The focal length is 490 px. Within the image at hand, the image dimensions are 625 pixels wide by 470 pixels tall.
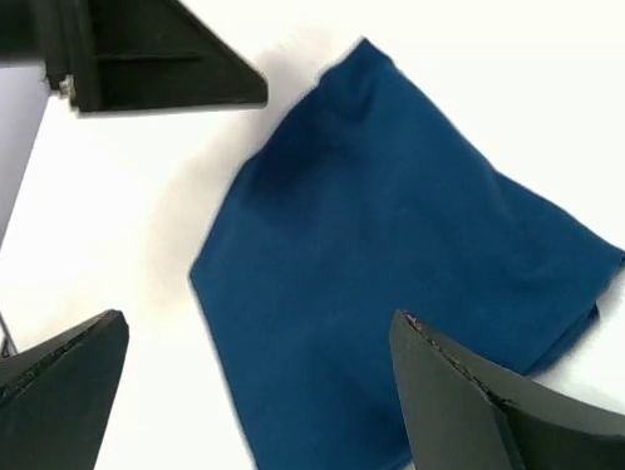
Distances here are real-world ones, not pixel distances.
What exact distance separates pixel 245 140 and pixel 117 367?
11.57 inches

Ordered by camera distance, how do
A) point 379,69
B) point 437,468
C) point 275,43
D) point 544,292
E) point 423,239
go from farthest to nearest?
point 275,43, point 379,69, point 423,239, point 544,292, point 437,468

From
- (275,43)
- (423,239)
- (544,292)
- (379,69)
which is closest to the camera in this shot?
(544,292)

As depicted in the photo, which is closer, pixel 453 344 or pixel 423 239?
pixel 453 344

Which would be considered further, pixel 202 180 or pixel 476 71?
pixel 202 180

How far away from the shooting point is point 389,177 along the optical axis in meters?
0.29

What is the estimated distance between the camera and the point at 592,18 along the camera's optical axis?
0.26 meters

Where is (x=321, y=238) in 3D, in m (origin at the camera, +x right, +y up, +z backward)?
(0.005, -0.002, -0.307)

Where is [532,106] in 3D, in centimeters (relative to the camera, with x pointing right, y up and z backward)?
(11.5, 6.7, -26.9)

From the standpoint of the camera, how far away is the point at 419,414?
0.397 feet

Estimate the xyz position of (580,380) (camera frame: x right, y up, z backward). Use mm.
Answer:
(125, -68, -232)

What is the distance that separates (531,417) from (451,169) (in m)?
0.21

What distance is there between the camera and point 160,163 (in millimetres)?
480

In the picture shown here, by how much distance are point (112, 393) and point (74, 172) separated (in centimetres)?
53.7

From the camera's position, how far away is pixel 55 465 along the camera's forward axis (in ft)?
0.32

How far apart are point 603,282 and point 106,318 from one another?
0.19 metres

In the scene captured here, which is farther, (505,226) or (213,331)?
(213,331)

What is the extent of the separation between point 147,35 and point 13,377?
0.17 meters

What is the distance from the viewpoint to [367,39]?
323mm

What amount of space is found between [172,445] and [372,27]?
1.184 feet

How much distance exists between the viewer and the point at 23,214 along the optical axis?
2.238 feet

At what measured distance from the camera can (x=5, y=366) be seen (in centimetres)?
9.2

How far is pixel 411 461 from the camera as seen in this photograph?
0.25 metres
